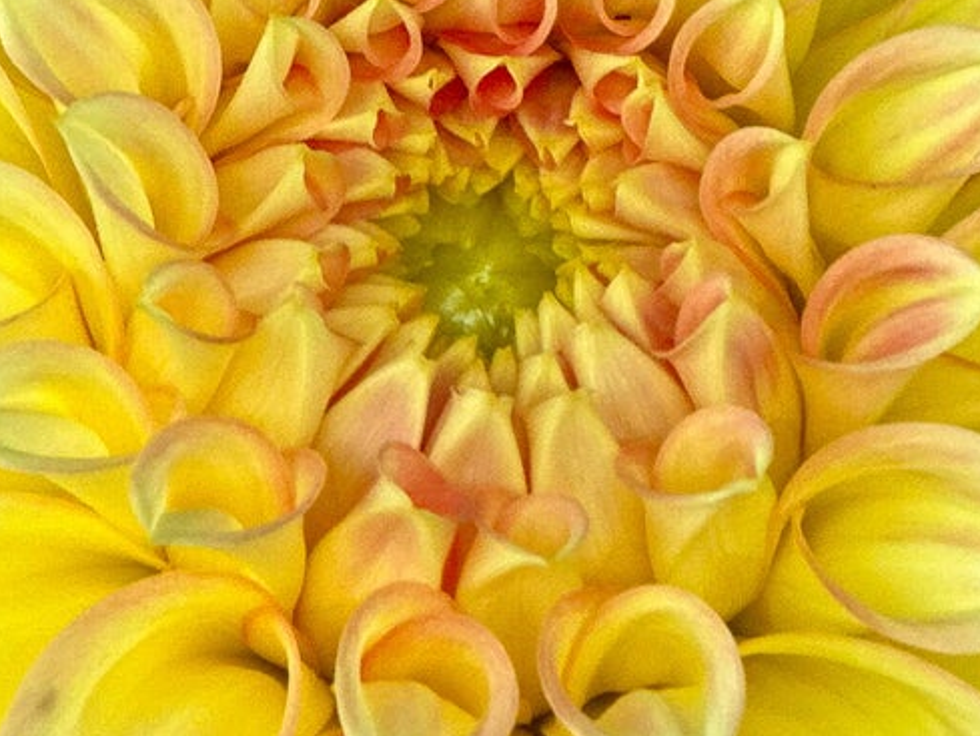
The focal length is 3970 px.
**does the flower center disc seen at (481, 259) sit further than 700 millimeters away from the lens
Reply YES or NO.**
NO

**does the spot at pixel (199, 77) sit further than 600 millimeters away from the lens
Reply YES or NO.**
NO

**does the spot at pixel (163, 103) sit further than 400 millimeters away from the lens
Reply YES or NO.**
NO

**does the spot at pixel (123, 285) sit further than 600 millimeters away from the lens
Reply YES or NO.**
NO

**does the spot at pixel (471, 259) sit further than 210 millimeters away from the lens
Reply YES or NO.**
YES

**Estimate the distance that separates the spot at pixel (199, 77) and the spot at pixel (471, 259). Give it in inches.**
1.0

